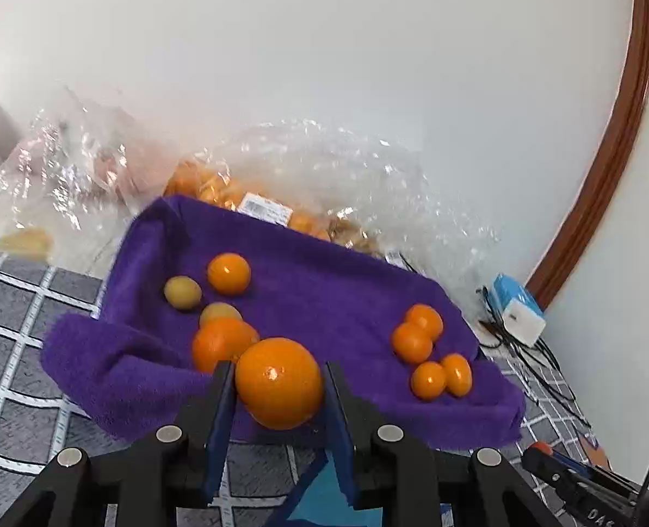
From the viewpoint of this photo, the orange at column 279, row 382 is 0.100 m away.
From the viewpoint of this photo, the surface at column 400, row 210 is 0.459 m away.
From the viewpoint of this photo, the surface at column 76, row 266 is 0.201 m away.
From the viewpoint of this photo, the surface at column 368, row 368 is 0.260 m away.
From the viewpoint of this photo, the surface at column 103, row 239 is 0.236 m away.
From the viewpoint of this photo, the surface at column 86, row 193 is 0.236 m away.
